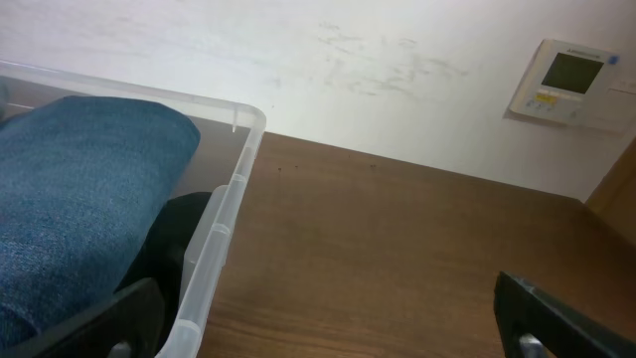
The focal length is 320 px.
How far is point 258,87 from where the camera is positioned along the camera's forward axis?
0.58 meters

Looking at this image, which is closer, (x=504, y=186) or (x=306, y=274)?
(x=306, y=274)

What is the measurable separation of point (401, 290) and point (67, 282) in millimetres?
292

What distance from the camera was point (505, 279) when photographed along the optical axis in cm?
8.7

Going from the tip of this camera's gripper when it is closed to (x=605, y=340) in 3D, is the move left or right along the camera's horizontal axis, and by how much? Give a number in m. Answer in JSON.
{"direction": "right", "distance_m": 0.053}

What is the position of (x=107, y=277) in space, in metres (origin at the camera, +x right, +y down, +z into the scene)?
(-0.105, 0.051, 0.162)

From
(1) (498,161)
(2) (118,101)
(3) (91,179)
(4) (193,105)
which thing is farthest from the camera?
(1) (498,161)

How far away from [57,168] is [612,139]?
75.4 centimetres

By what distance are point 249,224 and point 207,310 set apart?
254mm

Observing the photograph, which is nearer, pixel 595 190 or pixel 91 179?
pixel 91 179

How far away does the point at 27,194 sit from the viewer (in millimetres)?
168

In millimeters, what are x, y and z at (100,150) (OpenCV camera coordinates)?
(-144, -18, 215)

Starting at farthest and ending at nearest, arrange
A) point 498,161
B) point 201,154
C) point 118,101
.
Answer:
1. point 498,161
2. point 201,154
3. point 118,101

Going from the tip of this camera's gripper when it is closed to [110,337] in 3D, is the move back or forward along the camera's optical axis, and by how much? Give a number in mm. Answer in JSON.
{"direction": "back", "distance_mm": 25}

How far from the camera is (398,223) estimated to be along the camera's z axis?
44.6 centimetres

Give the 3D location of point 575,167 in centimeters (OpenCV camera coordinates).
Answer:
(47.4, -1.8, 58.0)

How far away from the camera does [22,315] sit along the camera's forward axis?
0.12 meters

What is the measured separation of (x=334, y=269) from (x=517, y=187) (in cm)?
48.3

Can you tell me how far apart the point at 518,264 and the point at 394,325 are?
22.9 cm

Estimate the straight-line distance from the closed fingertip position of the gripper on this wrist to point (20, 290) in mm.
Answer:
117

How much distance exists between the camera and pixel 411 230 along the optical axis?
439 millimetres

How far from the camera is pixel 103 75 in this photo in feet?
1.93

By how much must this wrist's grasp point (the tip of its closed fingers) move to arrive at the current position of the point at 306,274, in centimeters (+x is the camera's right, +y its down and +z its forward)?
(-0.8, 6.5, 23.6)

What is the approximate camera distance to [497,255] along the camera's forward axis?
1.406 ft

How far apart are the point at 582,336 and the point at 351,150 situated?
1.874 feet

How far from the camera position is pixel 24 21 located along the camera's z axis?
55.1cm

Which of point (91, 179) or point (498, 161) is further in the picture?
point (498, 161)
